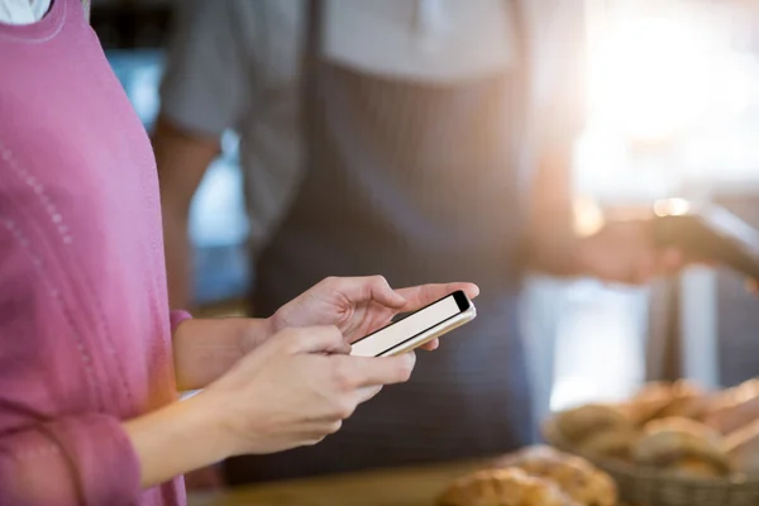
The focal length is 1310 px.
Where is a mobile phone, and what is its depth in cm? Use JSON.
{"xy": [418, 328], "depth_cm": 96.7}
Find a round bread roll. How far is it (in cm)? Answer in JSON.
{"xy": [679, 444], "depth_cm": 170.5}
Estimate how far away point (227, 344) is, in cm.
110.1
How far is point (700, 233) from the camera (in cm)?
197.6
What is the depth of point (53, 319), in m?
0.911
